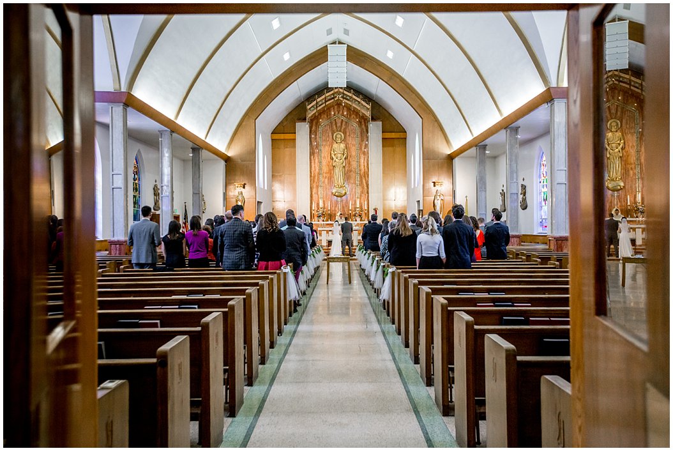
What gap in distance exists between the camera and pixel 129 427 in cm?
241

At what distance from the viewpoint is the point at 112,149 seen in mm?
10750

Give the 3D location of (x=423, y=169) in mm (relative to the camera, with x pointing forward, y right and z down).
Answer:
(19828, 3220, -2064)

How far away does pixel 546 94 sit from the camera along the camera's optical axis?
11.4 m

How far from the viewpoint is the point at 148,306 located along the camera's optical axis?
409 cm

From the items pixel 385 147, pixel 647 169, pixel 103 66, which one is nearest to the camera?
pixel 647 169

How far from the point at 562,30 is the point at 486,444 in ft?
31.9

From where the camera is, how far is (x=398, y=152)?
2389 centimetres

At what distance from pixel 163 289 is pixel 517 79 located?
1077cm

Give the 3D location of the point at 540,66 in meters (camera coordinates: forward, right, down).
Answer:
(11.52, 4.38, -3.41)

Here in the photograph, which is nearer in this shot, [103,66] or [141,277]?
[141,277]

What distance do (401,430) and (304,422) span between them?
594 millimetres

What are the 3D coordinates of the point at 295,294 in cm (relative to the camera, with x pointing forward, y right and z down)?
(738, -57, 95)

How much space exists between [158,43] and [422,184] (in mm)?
11382

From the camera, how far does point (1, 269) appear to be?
1175 mm

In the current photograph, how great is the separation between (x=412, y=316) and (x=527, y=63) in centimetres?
906

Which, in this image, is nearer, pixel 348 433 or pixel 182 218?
pixel 348 433

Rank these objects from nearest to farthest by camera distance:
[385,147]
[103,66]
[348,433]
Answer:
[348,433] → [103,66] → [385,147]

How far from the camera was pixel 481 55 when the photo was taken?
13.5 m

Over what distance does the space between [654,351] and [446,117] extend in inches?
709

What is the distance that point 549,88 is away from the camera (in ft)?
36.6

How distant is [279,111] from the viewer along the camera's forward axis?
864 inches

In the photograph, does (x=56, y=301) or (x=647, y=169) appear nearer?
(x=647, y=169)
